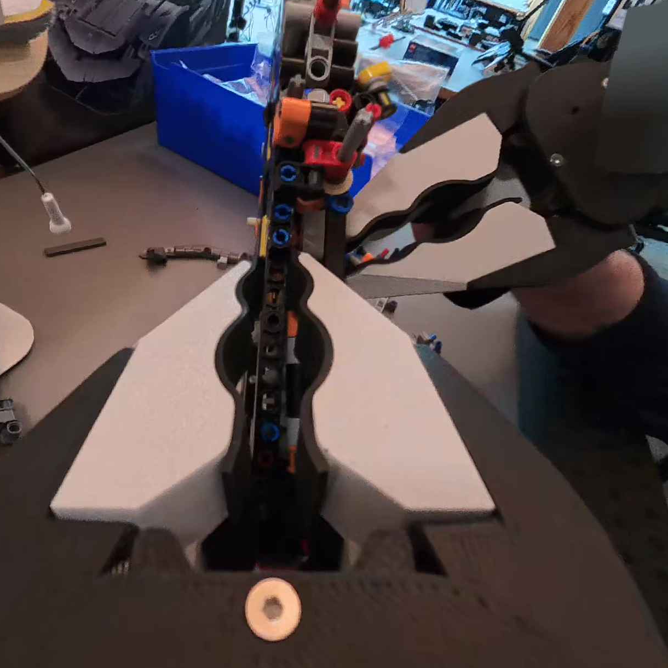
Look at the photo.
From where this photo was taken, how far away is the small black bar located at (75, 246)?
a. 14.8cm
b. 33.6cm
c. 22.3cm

b

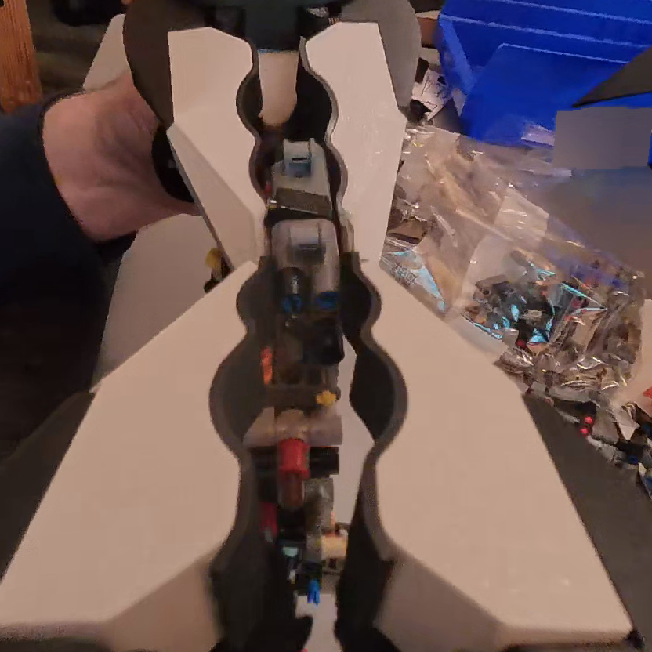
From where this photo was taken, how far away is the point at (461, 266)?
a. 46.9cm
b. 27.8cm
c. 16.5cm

a

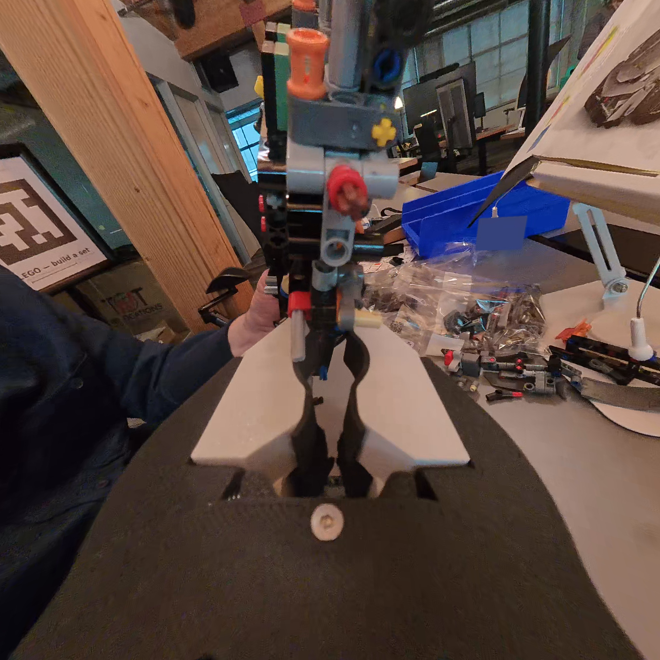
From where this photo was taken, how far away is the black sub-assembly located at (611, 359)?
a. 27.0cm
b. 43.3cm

a

